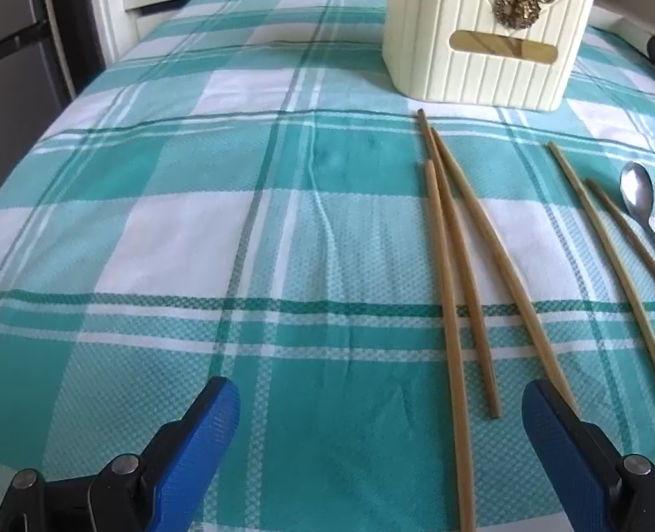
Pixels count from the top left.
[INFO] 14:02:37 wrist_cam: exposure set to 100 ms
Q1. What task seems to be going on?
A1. picking up chopsticks

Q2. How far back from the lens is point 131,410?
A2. 14.5 cm.

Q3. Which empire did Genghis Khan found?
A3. the Mongol Empire

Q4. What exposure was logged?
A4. 100 ms

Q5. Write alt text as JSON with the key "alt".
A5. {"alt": "A robot gripper with blue pads over a table with wooden chopsticks, a spoon and a cream container"}

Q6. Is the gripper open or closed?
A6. open

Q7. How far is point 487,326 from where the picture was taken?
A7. 16.6 cm.

